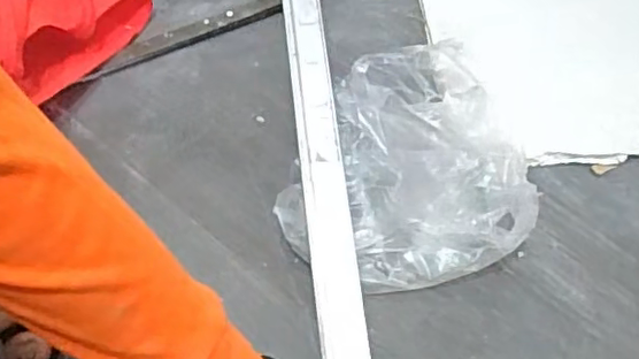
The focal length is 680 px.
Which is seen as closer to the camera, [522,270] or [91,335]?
[91,335]

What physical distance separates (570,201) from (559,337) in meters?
0.137

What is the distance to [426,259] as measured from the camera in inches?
23.28

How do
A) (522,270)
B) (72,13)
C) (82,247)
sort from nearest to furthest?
1. (82,247)
2. (522,270)
3. (72,13)

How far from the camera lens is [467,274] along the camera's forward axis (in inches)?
23.56

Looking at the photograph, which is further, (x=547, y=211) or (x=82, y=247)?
(x=547, y=211)

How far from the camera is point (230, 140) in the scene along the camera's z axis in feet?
2.226

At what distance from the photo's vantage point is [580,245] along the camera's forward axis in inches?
24.73

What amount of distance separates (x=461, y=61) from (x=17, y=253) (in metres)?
0.470

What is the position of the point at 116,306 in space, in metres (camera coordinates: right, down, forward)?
(-0.093, 0.058, 0.309)

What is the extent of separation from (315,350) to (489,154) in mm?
218

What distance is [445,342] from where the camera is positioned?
57.6 cm

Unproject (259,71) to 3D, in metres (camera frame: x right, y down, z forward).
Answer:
(-0.064, -0.115, 0.722)

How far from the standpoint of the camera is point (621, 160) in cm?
67.0

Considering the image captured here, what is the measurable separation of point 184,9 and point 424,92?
0.292 m

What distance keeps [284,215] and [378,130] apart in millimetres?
131

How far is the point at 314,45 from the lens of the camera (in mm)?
676

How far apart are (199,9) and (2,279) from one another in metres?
0.528

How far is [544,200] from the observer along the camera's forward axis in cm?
63.8

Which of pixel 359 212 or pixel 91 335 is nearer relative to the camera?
pixel 91 335

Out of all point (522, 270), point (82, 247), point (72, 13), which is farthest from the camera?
point (72, 13)

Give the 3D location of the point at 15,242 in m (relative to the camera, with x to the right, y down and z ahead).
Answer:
(-0.124, 0.026, 0.276)

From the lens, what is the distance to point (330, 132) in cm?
63.3
